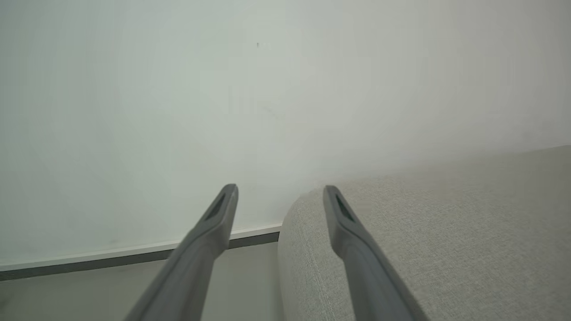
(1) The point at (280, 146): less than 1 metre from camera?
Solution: yep
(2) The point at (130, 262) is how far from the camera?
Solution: 0.699 metres
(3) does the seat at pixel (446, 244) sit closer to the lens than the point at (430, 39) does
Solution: yep
